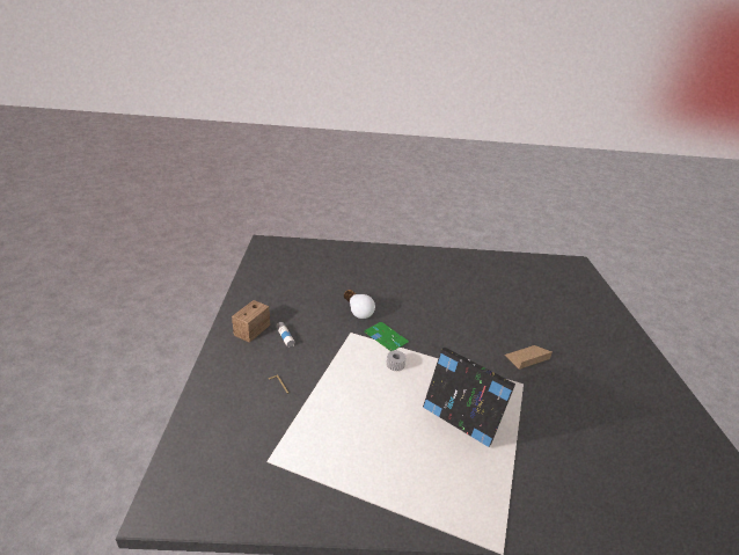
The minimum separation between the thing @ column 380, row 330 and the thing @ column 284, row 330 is 153 millimeters.
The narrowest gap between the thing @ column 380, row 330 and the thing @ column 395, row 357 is 19 millimeters.
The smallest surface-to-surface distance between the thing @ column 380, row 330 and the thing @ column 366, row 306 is 22 millimeters.
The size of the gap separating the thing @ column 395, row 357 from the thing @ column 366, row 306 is 124 millimeters.
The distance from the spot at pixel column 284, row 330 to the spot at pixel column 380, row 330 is 207 millimeters.
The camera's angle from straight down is 57 degrees.
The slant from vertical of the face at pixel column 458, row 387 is 15 degrees.
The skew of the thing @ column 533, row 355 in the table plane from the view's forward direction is 61 degrees.
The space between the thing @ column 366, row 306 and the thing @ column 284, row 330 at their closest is 148 millimeters.
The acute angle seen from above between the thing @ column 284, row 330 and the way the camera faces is 30 degrees.
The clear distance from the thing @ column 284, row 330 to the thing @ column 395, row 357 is 191 millimeters.
